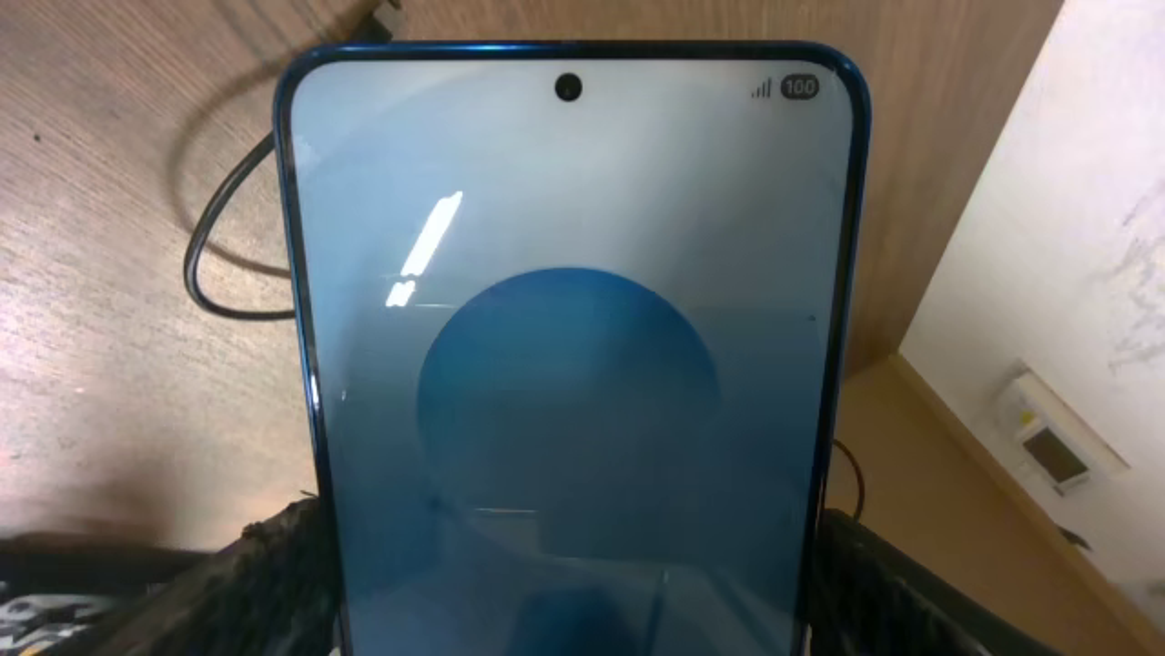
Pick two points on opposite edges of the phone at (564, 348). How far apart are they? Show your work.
Real size ≈ 7.6 cm
Opposite edges: (303, 348), (841, 348)
Size in pixels = 841 − 303 = 538 px
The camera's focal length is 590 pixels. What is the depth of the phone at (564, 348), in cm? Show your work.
Depth = focal length × real size / size in pixels = 590 × 7.6 / 538 = 8.3 cm
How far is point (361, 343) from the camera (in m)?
0.084
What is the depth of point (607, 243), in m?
0.079
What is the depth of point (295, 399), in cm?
35.8
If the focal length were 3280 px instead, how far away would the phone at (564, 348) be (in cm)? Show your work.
Depth = focal length × real size / size in pixels = 3280 × 7.6 / 538 = 46.3 cm
